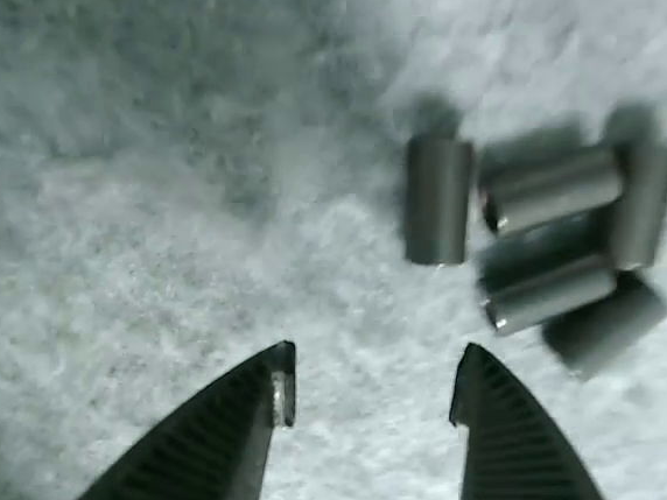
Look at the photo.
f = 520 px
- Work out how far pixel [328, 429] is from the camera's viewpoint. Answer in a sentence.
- In this image, the depth of pixel [328, 429] is roughly 17.0 cm.
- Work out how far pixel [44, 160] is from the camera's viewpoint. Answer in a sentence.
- In this image, the depth of pixel [44, 160] is roughly 14.1 cm.
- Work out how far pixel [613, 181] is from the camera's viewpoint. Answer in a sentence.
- In this image, the depth of pixel [613, 181] is roughly 14.5 cm.
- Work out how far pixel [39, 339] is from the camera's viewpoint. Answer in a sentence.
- In this image, the depth of pixel [39, 339] is roughly 15.2 cm.
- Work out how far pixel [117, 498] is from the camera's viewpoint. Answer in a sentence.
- In this image, the depth of pixel [117, 498] is roughly 7.6 cm.
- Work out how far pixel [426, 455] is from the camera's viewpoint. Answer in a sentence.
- In this image, the depth of pixel [426, 455] is roughly 17.6 cm.
